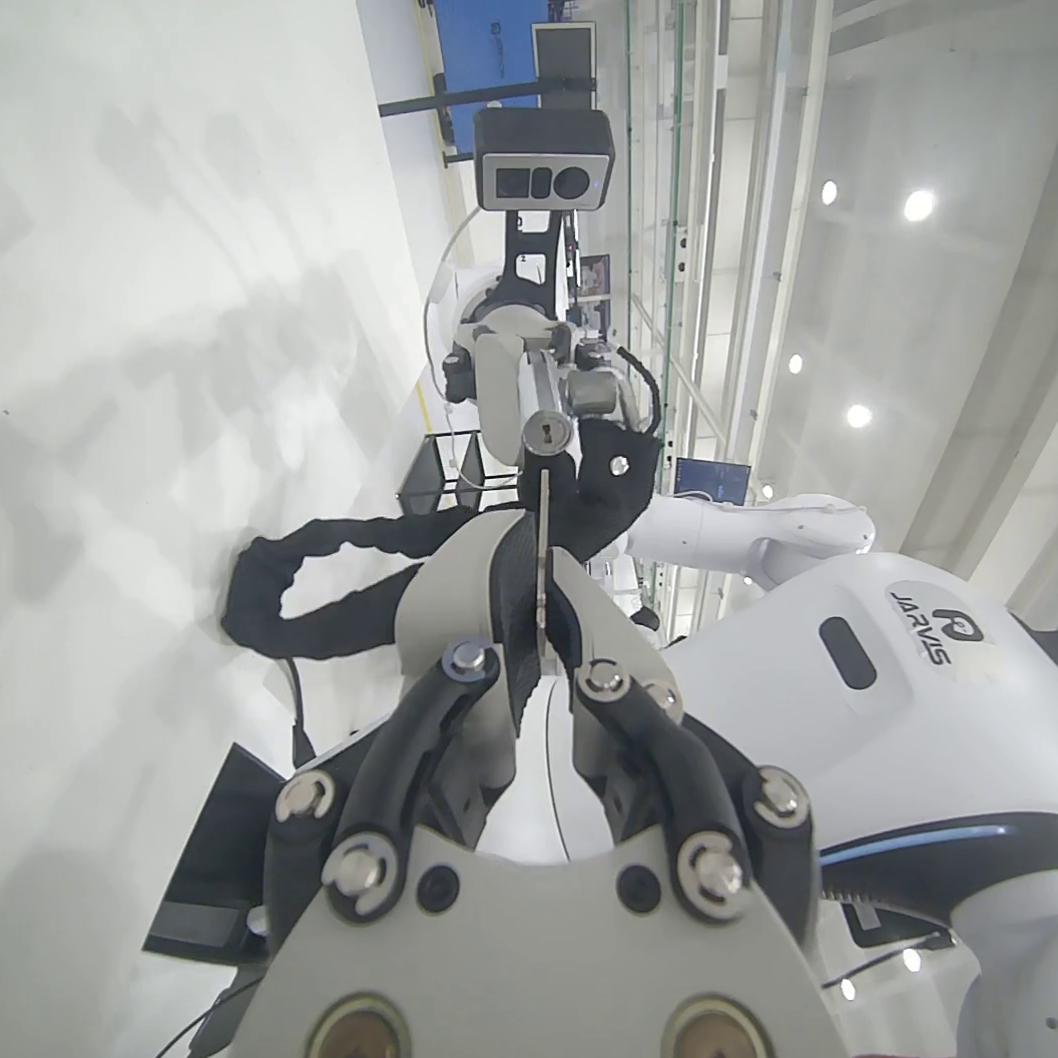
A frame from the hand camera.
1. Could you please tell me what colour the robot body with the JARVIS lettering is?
The robot body with the JARVIS lettering is mostly white.
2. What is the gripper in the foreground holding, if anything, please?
A thin, flat, key-like piece
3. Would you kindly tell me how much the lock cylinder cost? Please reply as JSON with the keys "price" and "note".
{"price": null, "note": "The price can't be told from the photo."}
4. Would the round silver keyhole at (544, 431) go between two walls 1.4 inches apart?
Yes.
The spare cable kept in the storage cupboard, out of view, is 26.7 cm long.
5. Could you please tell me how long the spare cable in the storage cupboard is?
The spare cable in the storage cupboard is 26.7 cm long.
